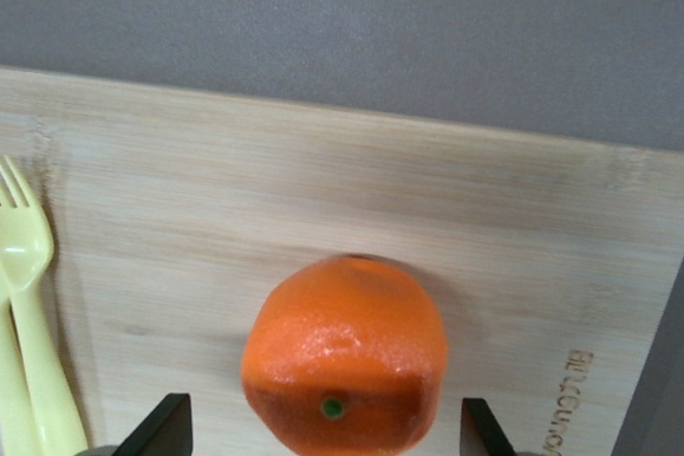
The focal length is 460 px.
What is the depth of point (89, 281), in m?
0.203
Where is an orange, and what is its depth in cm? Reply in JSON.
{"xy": [345, 356], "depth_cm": 14.5}
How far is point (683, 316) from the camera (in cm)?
19.9
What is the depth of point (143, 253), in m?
0.196
